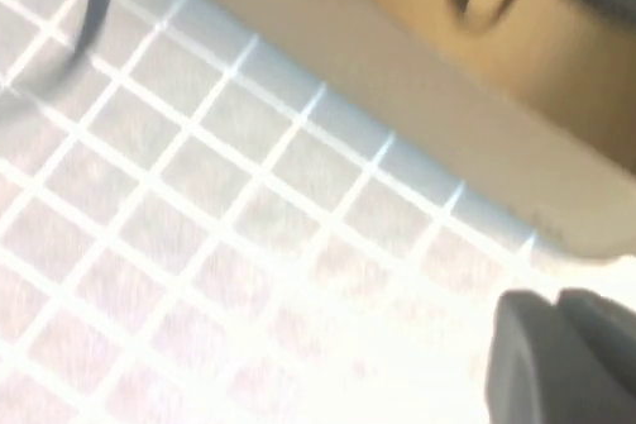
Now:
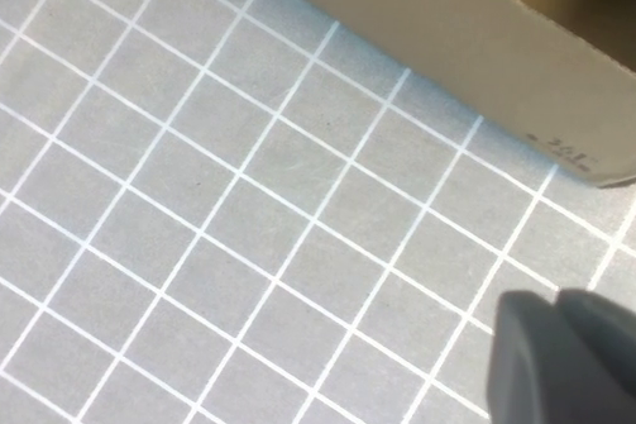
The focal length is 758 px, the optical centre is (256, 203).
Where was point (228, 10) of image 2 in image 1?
[216, 69]
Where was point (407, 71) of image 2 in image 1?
[392, 136]
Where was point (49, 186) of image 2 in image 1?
[27, 235]
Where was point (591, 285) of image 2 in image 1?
hidden
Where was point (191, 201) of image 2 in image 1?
[170, 255]
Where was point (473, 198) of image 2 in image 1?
[452, 264]
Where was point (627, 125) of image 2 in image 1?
[605, 204]
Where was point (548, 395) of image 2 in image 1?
on the gripper
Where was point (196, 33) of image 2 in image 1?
[183, 88]
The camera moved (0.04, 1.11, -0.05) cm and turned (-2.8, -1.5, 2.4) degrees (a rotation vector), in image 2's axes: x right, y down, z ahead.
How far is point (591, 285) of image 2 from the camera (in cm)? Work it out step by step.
Match in image 1: hidden, so can't triangulate
Depth ≈ 41.5 cm
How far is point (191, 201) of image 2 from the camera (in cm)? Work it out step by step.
Match in image 1: (170, 255)
Lens distortion: small
With the camera's turn undone = (170, 255) rotated by (2.8, 1.5, -2.4) degrees = (192, 221)
Parallax in y = 221 - 201 = 20 px
Pixels from centre = 221 - 203 = 18 px
Depth = (focal length * move down - pixels from centre * move ahead) / parallax = (758 * 1.11 - 18 * (-0.05)) / 20 = (841.38 - (-0.9)) / 20 = 842.28 / 20 = 42.1 cm
